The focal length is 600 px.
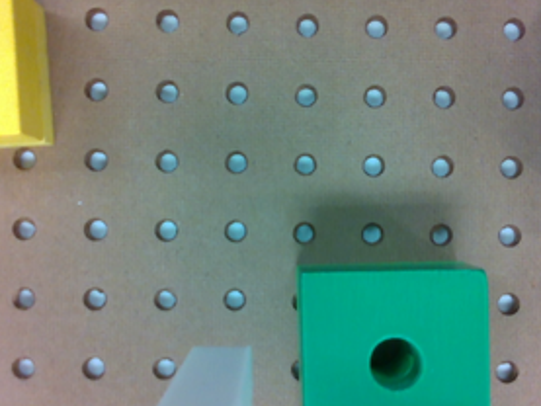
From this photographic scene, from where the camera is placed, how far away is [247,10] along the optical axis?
0.698 ft

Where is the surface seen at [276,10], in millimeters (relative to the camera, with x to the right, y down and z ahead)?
(2, -68, 213)

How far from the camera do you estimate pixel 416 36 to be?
21.3 centimetres

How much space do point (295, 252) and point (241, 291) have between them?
2.4 cm

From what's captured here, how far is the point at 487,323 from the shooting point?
0.184 meters

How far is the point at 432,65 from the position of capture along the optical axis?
21.3cm

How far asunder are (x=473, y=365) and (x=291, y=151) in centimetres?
9.2

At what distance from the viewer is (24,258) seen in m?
0.212

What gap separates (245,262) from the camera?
21.3 cm

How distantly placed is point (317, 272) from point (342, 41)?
0.084 m

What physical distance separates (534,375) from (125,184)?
161 mm

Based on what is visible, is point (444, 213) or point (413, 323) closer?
point (413, 323)

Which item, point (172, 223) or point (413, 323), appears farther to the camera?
point (172, 223)

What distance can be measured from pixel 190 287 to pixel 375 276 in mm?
68

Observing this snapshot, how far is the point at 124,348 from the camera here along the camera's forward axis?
21.3cm

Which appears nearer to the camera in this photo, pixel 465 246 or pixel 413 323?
pixel 413 323

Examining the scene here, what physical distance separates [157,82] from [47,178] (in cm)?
5.1

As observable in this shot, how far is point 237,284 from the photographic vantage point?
21.3cm

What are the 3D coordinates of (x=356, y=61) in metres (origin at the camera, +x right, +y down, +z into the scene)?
(0.031, -0.050, 0.213)

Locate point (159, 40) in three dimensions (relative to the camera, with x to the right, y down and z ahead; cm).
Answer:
(-3.9, -5.7, 21.2)

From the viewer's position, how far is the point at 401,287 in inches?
7.22
